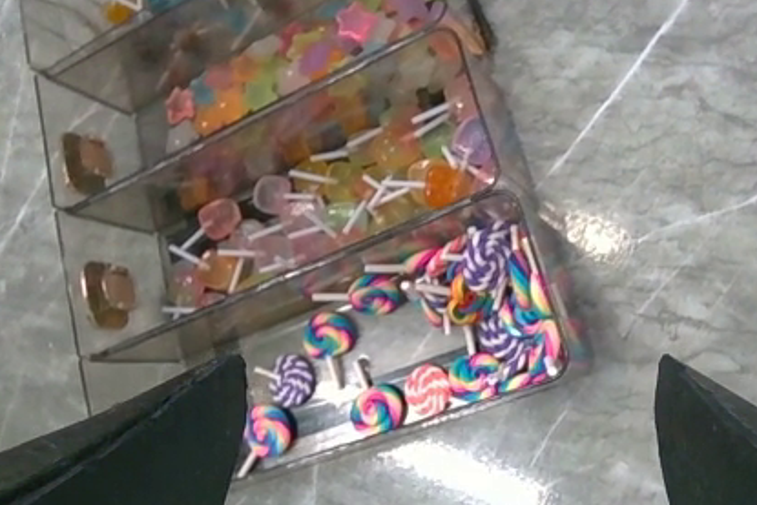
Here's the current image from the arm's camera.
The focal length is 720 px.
Prompt: hmm, the candies at pixel column 360, row 26... left of my hand or right?
Response: Left.

Prompt: Report the distance the candies at pixel column 360, row 26 lies ahead of the fingertips along the gripper's heading.
Response: Approx. 26.3 cm.

